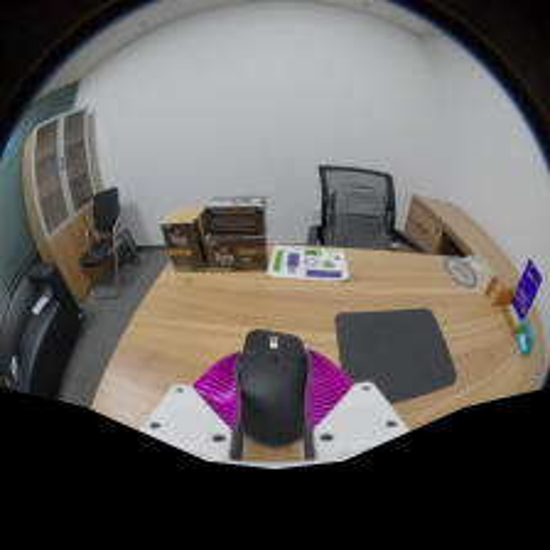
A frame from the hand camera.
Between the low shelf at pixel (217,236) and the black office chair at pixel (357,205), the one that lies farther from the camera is the black office chair.
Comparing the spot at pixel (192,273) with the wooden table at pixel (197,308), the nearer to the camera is the wooden table at pixel (197,308).
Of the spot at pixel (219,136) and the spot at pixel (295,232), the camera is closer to the spot at pixel (219,136).
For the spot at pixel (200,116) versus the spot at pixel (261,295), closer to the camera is the spot at pixel (261,295).
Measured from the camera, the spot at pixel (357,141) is 127cm away.
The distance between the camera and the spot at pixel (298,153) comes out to 140cm.
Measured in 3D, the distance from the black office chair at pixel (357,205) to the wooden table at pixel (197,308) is 81cm.
